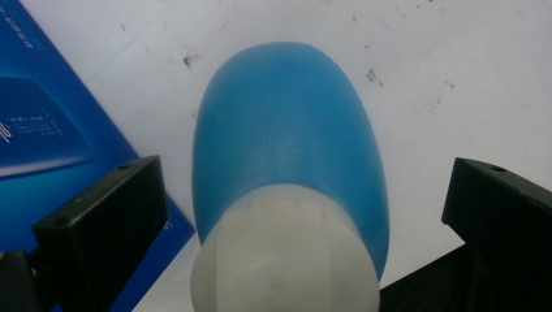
pixel (81, 79) z-depth: 0.23m
camera-nearest of pixel (529, 155) and pixel (451, 293): Pixel (529, 155)
depth of pixel (522, 115): 0.21m
depth of pixel (39, 194): 0.15m
sensor-to-pixel (65, 112) distance: 0.20m
